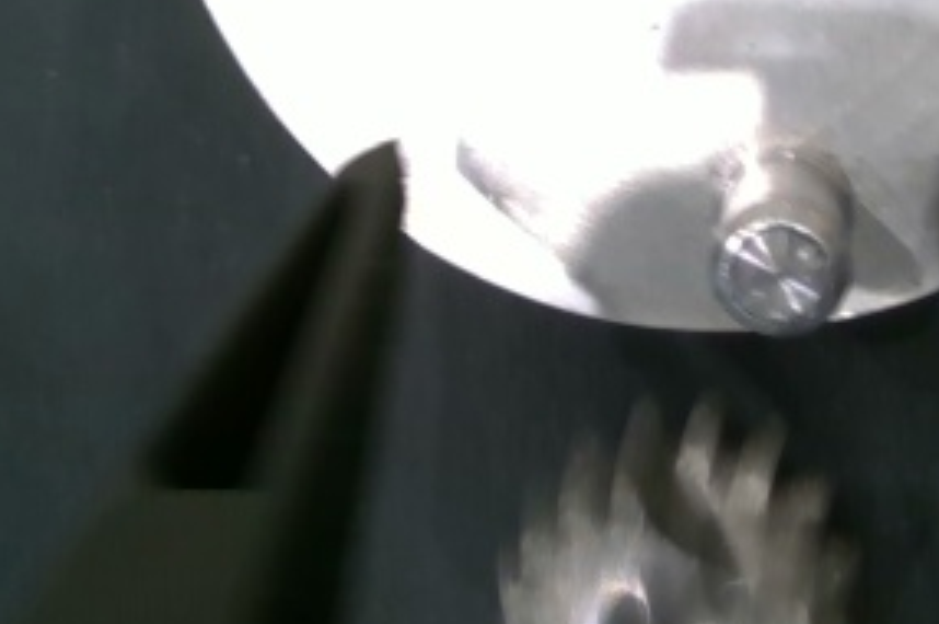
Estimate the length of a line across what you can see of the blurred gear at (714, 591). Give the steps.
Real size ~ 4.8 cm
Opposite edges: (500, 591), (851, 591)
Size in the image = 851 - 500 = 351 px
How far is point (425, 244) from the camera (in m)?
0.14
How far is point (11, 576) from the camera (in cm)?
17.0
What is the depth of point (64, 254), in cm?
15.2
